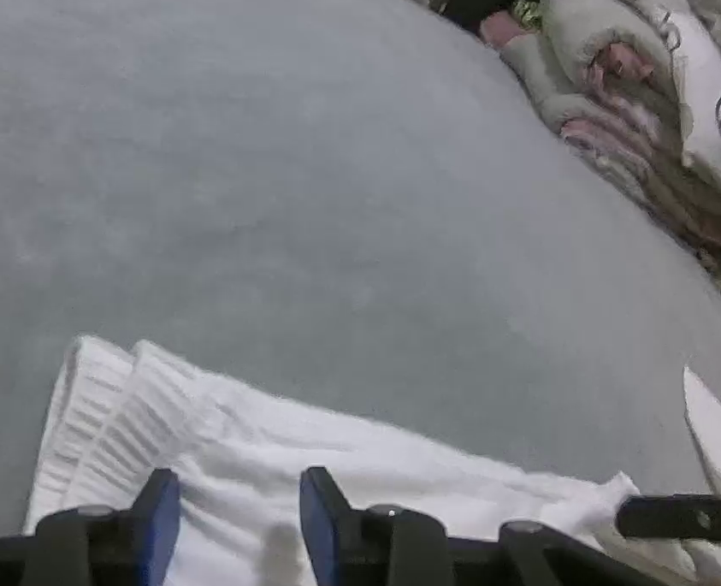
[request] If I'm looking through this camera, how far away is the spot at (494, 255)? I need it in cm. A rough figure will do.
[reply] 43 cm
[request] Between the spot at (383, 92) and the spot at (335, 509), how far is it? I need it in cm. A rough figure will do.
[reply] 52 cm
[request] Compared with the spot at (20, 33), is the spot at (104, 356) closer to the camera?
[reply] yes
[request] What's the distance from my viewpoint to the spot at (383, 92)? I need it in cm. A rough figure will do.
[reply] 58 cm
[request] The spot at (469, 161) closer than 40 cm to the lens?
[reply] no
